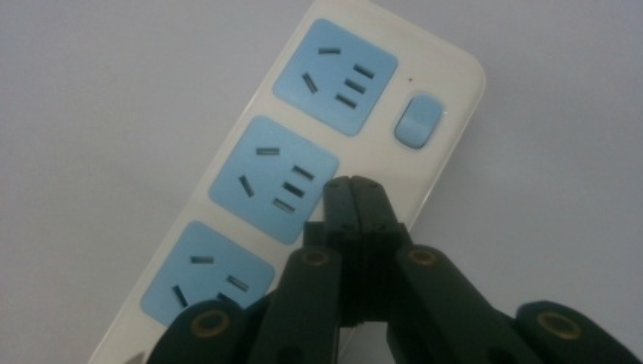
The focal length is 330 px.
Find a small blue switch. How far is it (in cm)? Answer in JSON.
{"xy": [422, 112], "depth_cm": 11.1}
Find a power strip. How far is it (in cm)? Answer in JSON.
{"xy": [360, 108], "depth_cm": 11.3}
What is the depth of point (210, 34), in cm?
15.0
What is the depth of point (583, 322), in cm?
5.5
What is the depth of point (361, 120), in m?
0.11
